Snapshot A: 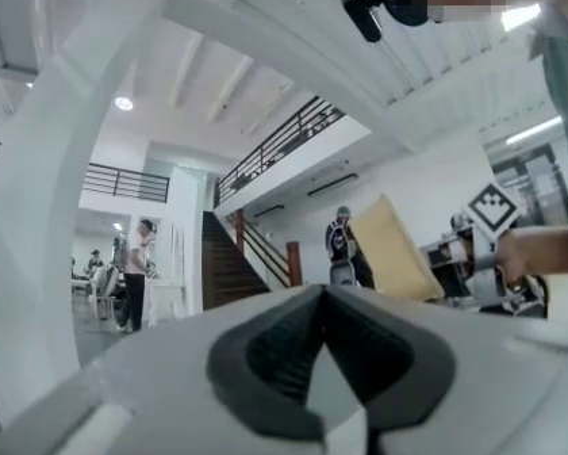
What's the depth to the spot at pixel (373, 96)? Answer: about 6.2 ft
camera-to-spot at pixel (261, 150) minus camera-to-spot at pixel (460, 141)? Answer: about 7.5 ft
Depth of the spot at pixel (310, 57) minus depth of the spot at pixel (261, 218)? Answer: about -16.2 ft
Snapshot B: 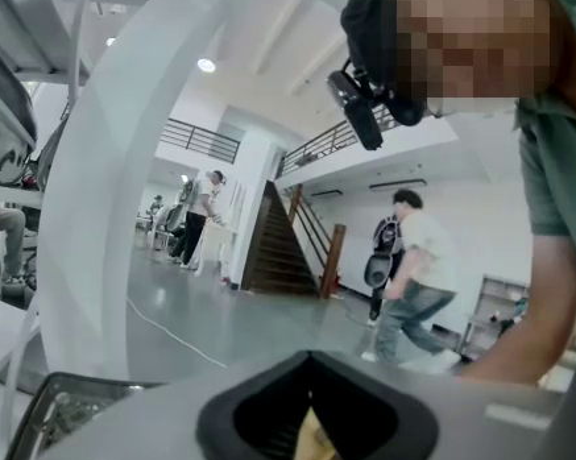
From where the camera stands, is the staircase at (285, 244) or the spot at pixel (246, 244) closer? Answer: the spot at pixel (246, 244)
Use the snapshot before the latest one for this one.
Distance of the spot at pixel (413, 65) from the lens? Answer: about 4.5 ft
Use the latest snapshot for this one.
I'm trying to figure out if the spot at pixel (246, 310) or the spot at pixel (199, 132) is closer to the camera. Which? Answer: the spot at pixel (246, 310)
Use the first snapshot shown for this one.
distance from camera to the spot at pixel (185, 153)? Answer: about 22.2 ft
